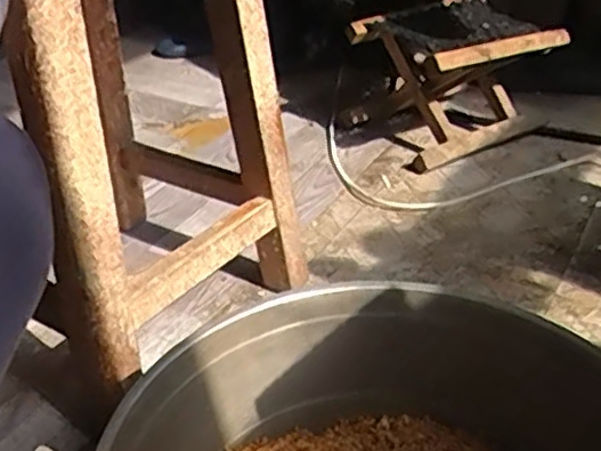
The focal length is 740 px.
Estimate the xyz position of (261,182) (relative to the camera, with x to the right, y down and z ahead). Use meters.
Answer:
(-0.043, -0.049, 0.833)

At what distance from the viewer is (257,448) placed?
0.610m

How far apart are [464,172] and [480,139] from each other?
0.197ft

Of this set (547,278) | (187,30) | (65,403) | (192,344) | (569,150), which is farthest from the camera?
(187,30)

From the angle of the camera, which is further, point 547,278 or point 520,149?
point 520,149

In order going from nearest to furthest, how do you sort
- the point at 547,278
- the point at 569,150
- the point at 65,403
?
the point at 65,403 < the point at 547,278 < the point at 569,150

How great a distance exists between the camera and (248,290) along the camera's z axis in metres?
0.932

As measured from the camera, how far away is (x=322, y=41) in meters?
1.601

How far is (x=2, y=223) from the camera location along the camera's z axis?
0.322 m

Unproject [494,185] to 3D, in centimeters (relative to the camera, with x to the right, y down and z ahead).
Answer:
(31.1, -6.4, 117.8)

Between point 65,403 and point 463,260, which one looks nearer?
point 65,403

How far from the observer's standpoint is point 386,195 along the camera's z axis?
1139 millimetres

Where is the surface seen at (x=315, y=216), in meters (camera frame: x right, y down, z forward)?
(0.022, -0.013, 1.084)

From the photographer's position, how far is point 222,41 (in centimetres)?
77.1

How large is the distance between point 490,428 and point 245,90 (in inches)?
16.29

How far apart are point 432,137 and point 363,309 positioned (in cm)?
67.7

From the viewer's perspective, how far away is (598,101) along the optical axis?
56.05 inches

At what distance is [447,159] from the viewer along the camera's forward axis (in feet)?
3.913

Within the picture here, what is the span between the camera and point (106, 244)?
2.090 ft

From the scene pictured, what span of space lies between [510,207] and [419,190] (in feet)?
0.465

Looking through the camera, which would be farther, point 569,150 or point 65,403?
point 569,150

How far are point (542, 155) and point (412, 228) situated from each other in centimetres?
35.9

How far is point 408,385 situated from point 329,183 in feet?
1.857
